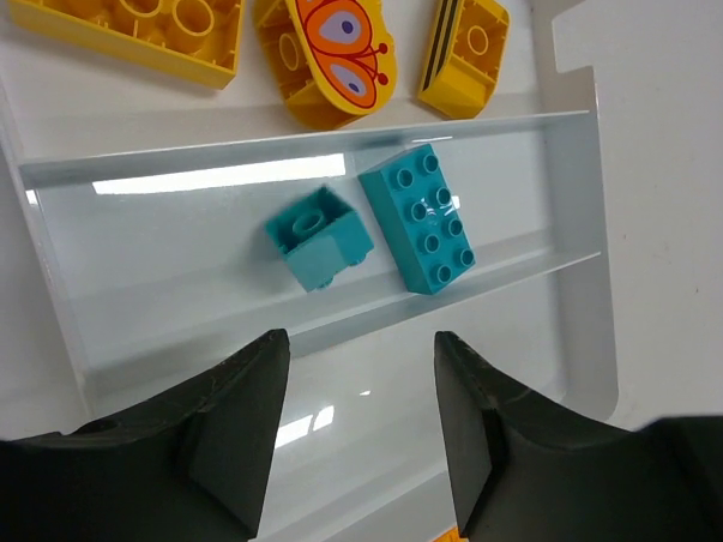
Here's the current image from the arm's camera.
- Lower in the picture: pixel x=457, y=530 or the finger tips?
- Pixel x=457, y=530 is lower in the picture.
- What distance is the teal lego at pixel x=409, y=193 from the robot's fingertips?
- 85 mm in a straight line.
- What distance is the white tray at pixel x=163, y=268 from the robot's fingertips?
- 85 mm in a straight line.
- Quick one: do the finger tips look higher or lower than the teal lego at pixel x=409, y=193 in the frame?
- The finger tips are lower in the frame.
